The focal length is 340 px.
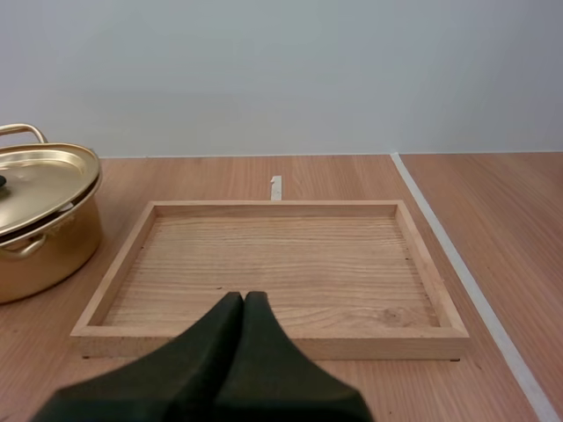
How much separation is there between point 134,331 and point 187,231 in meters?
0.125

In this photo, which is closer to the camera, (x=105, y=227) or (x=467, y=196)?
(x=105, y=227)

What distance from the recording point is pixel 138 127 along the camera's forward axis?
462 mm

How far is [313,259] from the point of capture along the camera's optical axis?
0.301 metres

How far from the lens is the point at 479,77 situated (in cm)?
42.4

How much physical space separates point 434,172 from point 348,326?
28.0 cm

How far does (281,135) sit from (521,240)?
0.305 m

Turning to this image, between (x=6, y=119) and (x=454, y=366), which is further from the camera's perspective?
(x=6, y=119)

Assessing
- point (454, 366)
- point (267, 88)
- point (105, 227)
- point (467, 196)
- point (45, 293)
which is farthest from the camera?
point (267, 88)

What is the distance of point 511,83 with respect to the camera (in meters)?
0.427

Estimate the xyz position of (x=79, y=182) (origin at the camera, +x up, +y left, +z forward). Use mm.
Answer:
(27, 174, 288)

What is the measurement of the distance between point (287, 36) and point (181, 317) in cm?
33.0

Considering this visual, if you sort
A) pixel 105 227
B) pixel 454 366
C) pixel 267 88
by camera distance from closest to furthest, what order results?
1. pixel 454 366
2. pixel 105 227
3. pixel 267 88

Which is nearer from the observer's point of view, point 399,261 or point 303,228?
point 399,261

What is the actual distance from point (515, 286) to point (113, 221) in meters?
0.390

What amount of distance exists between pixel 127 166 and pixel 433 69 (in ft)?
1.372

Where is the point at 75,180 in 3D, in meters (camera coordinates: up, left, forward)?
(0.030, 0.183, 0.297)

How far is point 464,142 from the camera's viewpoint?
1.557 feet

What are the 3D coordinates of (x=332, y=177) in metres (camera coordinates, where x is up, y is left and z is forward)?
(0.048, -0.062, 0.435)

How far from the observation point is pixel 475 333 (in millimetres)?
248

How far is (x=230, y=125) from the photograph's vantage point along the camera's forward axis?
0.461m

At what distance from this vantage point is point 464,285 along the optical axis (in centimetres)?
28.5

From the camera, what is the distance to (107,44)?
40.1 centimetres
